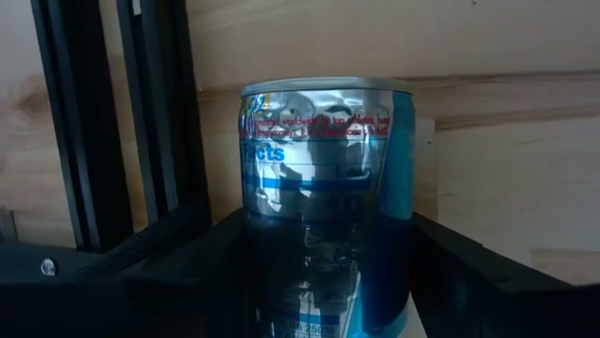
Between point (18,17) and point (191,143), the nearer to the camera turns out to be point (191,143).
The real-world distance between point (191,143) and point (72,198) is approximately 7.3 cm.
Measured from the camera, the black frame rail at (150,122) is 12.8 cm away.
